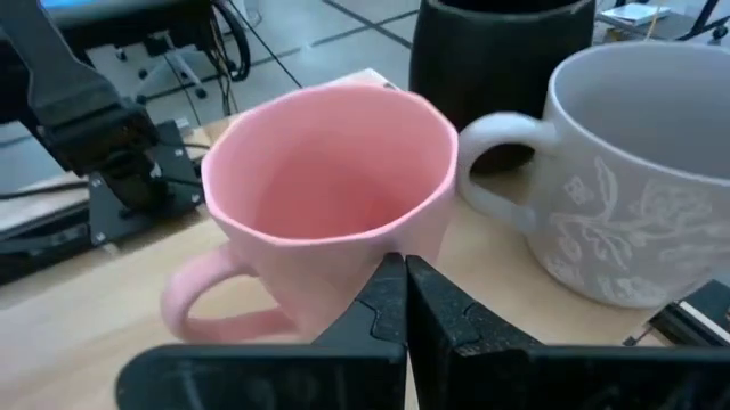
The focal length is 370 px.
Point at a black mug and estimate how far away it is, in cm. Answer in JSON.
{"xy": [502, 40], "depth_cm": 18.7}
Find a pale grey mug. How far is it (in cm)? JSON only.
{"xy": [621, 182], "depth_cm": 13.4}
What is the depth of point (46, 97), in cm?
33.1
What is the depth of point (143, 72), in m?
2.34
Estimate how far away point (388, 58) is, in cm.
224.9
